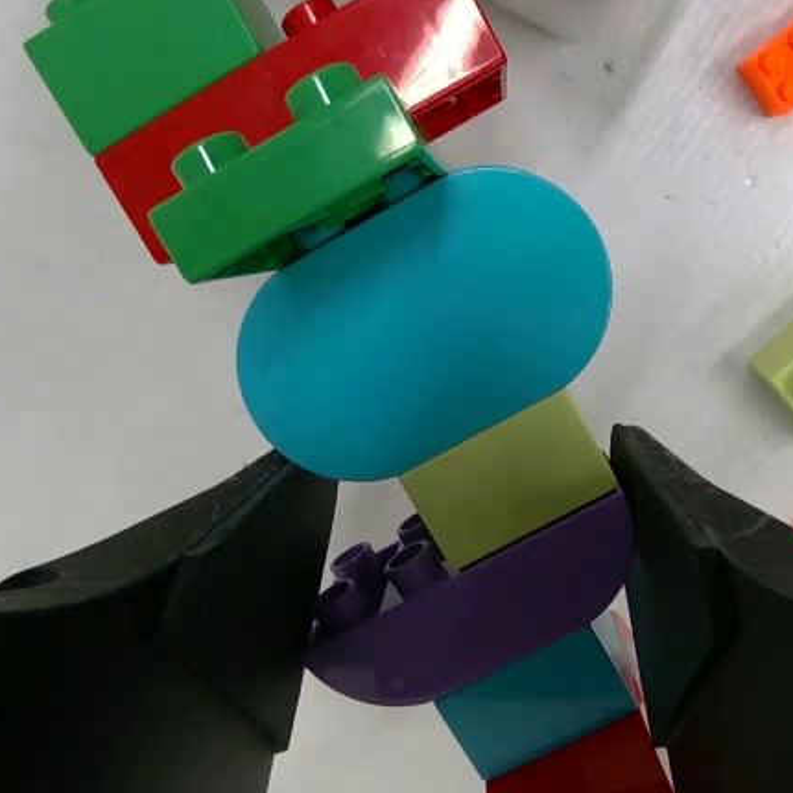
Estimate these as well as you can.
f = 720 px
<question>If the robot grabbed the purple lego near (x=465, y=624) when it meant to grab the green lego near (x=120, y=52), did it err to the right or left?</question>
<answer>Right</answer>
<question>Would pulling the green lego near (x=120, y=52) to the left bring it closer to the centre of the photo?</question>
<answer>No</answer>
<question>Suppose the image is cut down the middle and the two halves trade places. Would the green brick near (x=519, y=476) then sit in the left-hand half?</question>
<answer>Yes</answer>
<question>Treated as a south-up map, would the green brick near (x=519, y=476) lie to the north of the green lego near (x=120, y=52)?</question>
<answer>Yes</answer>
